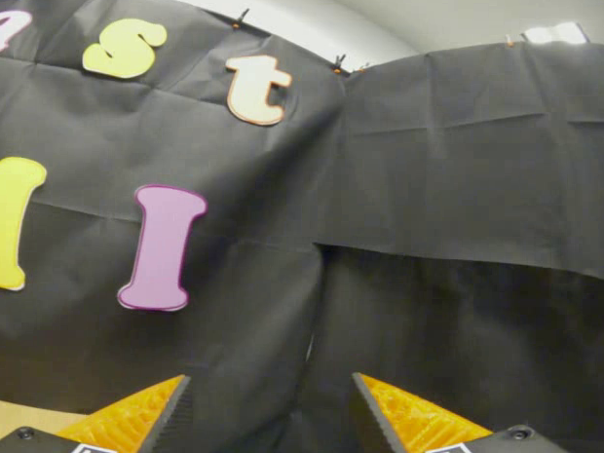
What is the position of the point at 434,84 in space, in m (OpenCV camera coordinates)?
(0.372, -0.451, 0.736)

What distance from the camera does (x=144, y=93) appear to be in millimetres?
668

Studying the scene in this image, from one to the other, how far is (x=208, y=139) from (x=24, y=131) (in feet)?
1.556

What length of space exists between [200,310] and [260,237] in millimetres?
272

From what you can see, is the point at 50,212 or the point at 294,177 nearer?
the point at 50,212

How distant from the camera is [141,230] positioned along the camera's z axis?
24.44 inches

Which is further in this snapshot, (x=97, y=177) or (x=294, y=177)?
(x=294, y=177)

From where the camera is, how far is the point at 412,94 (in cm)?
79.2

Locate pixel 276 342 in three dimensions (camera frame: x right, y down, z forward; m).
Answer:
(-0.067, 0.360, 0.806)

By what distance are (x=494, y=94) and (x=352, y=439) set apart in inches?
41.71

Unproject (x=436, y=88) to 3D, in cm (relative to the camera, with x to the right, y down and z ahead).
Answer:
(37.4, -43.3, 72.7)

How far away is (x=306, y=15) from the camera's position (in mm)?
1446

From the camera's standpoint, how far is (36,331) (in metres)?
0.436

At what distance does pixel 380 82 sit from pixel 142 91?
709mm

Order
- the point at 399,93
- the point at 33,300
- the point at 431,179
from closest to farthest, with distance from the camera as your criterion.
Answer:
the point at 33,300 < the point at 431,179 < the point at 399,93

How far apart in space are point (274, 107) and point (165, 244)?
0.545 m

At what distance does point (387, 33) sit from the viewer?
5.996 feet

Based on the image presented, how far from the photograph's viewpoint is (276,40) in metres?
0.922

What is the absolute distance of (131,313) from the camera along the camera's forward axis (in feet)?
1.934

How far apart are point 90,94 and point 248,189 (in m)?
0.510

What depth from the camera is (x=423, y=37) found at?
1816mm

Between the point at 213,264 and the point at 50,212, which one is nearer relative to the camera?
the point at 50,212

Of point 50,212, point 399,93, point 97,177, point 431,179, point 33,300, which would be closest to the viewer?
point 33,300
